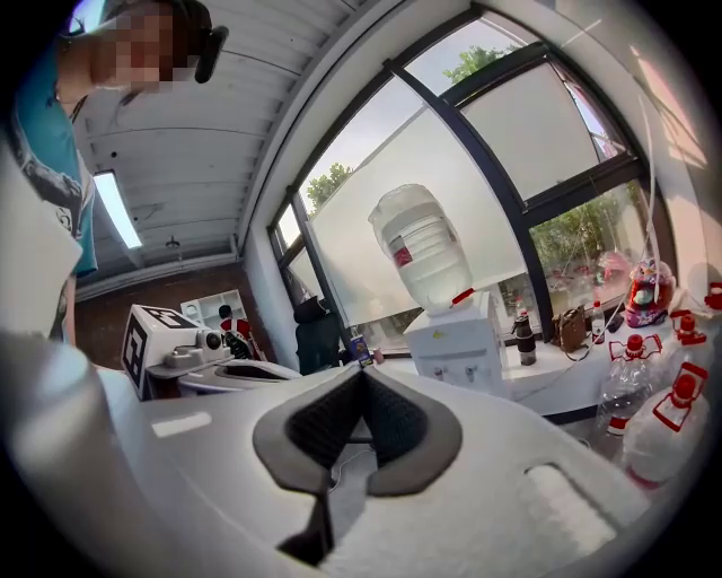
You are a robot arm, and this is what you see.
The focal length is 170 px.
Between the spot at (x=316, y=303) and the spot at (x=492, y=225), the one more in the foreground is the spot at (x=492, y=225).
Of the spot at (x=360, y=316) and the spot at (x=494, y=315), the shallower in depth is the spot at (x=494, y=315).
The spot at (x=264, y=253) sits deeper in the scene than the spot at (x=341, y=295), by 0.6 metres.
